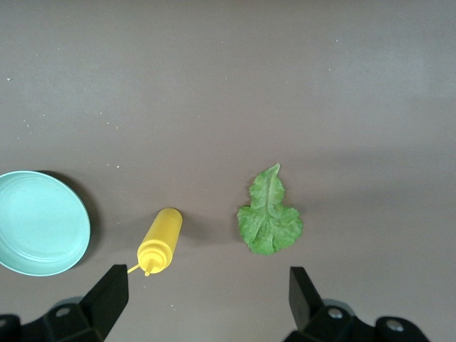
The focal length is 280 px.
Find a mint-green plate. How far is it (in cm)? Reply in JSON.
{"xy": [45, 224], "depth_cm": 50.2}
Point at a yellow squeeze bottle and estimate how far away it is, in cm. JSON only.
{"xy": [157, 247], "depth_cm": 36.5}
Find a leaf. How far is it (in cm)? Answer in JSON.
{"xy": [269, 226], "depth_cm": 50.2}
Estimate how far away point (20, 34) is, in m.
0.439
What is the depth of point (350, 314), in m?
0.104
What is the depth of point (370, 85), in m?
0.461
